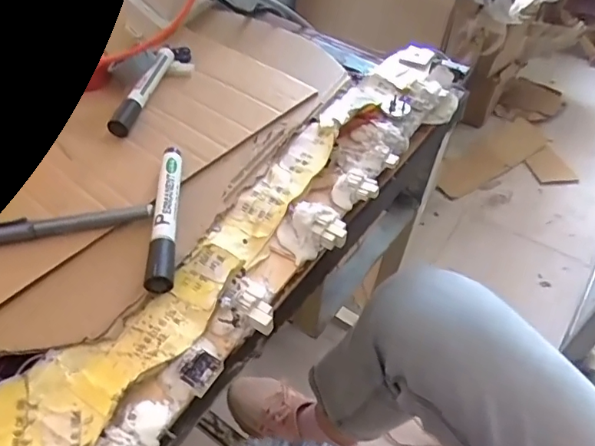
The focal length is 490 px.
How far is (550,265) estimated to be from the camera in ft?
4.505

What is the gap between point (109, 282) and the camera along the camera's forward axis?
12.77 inches

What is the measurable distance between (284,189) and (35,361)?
20.6 cm

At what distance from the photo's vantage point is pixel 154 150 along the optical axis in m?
0.409

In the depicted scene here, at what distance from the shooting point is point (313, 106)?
459mm

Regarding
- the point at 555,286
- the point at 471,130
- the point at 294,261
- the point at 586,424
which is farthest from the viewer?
the point at 471,130

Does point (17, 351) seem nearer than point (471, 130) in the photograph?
Yes

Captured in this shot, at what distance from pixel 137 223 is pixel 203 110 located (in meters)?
0.146

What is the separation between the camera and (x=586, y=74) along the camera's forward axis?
2.328 meters

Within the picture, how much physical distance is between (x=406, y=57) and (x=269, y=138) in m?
0.217

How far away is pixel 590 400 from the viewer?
1.339 feet

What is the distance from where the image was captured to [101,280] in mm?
328

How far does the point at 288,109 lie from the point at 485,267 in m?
1.112

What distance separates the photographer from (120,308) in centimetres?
31.1

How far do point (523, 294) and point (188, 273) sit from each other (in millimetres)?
1247

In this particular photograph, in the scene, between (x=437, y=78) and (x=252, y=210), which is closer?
(x=252, y=210)

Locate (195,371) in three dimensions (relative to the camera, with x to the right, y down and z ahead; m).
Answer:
(-0.060, 0.087, 0.287)

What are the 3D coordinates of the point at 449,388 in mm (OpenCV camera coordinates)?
(125, 137, 407)

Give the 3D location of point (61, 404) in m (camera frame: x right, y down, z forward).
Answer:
(-0.133, 0.102, 0.275)

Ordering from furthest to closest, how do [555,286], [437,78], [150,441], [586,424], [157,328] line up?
[555,286] > [437,78] > [586,424] > [157,328] > [150,441]

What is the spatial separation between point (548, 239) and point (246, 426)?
1.091 m

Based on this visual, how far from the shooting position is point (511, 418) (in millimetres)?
393

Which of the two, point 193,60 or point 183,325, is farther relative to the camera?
point 193,60
